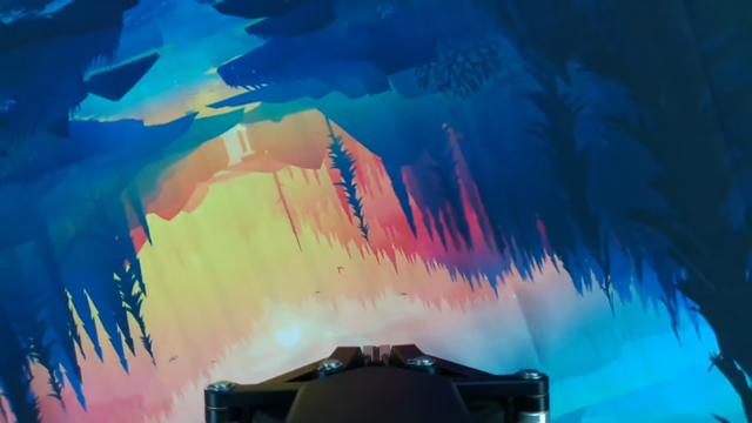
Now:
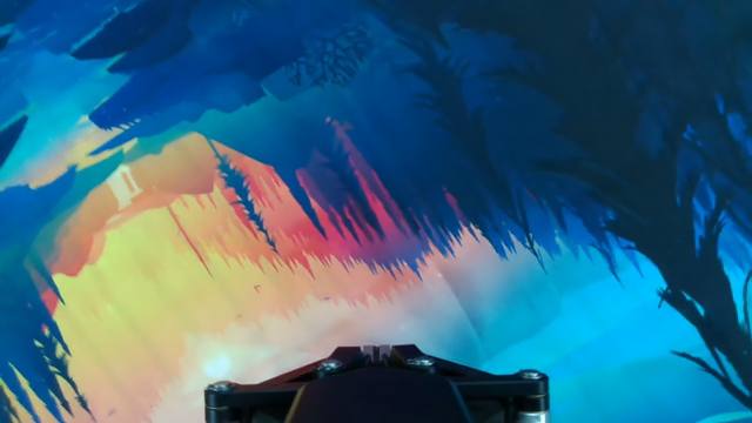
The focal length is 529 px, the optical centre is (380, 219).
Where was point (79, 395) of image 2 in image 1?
[145, 335]
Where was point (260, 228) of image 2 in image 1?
[356, 213]
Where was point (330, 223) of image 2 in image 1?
[423, 224]
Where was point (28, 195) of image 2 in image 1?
[141, 131]
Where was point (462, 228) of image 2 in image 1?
[545, 256]
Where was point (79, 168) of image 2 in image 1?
[197, 117]
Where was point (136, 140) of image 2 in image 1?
[259, 103]
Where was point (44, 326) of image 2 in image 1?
[126, 261]
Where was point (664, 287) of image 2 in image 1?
[717, 352]
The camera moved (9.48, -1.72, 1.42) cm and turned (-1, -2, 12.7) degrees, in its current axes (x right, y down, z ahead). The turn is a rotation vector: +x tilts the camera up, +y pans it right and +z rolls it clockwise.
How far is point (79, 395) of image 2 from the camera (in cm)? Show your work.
Same point in image 1: (145, 335)
Lens distortion: small
Corrected for the turn = (145, 335) rotated by (1, 2, -12.7) degrees = (197, 370)
Shift in x = 197 - 79 = 118 px
Pixels from centre = 197 - 380 = -183 px
Depth = (focal length * move right - pixels from centre * move ahead) / shift = (529 * 9.48 - (-183) * 1.42) / 118 = (5014.92 - (-259.86)) / 118 = 5274.78 / 118 = 44.7 cm
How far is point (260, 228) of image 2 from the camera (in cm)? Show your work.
Same point in image 1: (356, 213)
Lens distortion: small
Corrected for the turn = (356, 213) rotated by (1, 2, -12.7) degrees = (373, 207)
Shift in x = 373 - 260 = 113 px
Pixels from centre = 373 - 380 = -7 px
Depth = (focal length * move right - pixels from centre * move ahead) / shift = (529 * 9.48 - (-7) * 1.42) / 113 = (5014.92 - (-9.94)) / 113 = 5024.86 / 113 = 44.5 cm
